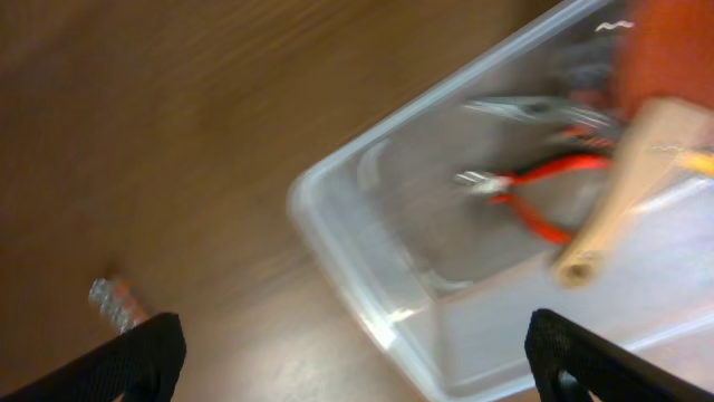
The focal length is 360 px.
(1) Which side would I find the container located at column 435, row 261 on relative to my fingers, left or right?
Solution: Right
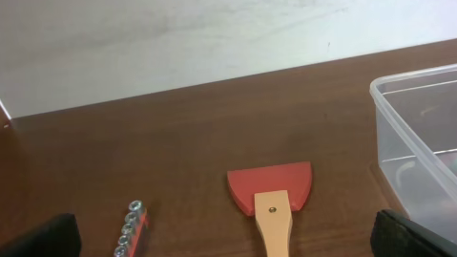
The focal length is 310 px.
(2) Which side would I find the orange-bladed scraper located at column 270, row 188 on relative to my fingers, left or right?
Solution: Right
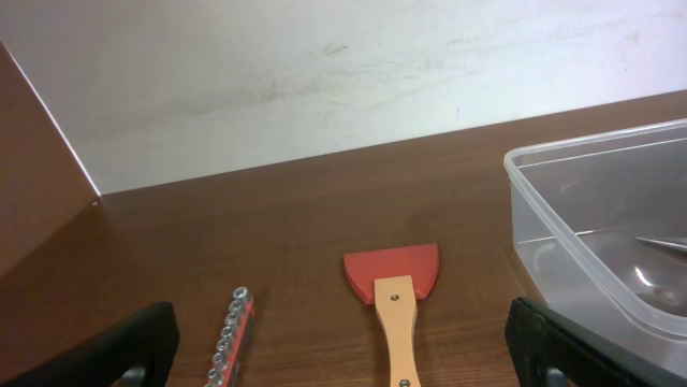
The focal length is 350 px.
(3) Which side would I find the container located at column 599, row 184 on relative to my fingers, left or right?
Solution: Right
